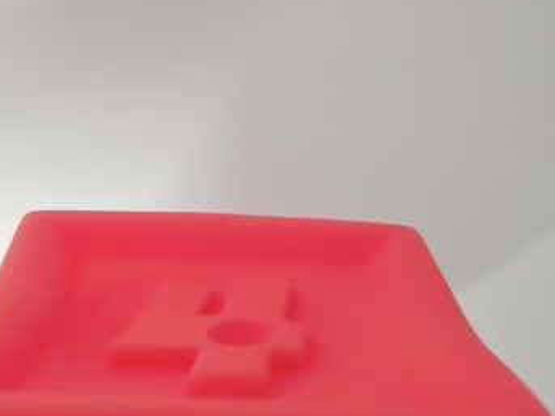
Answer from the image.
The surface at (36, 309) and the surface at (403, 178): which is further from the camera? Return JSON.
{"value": "surface at (403, 178)"}
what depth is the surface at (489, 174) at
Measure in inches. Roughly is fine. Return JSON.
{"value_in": 7}
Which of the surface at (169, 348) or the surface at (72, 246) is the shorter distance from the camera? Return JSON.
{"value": "surface at (169, 348)"}
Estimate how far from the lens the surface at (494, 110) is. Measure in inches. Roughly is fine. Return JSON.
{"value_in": 6}
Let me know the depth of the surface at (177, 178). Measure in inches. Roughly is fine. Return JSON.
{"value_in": 6}
